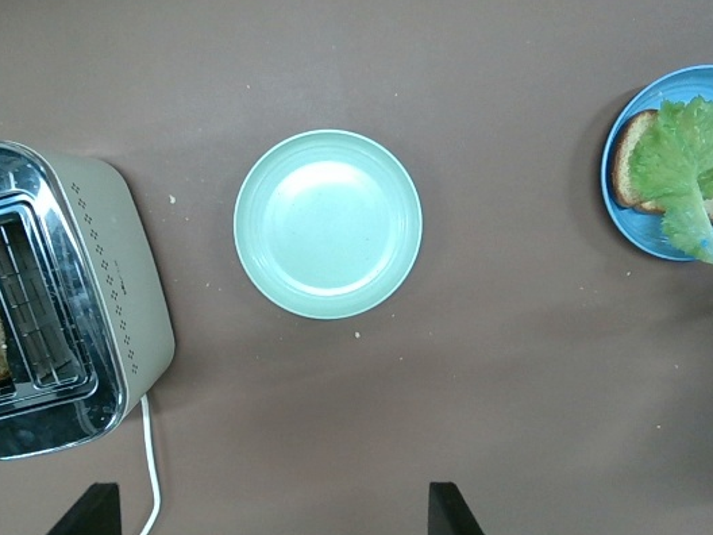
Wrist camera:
Which side of the image, right or left, is nearer to the toaster? -> left
To come at the toaster from its side facing the gripper, should you approach it from its right or left, in the camera's view? -> right
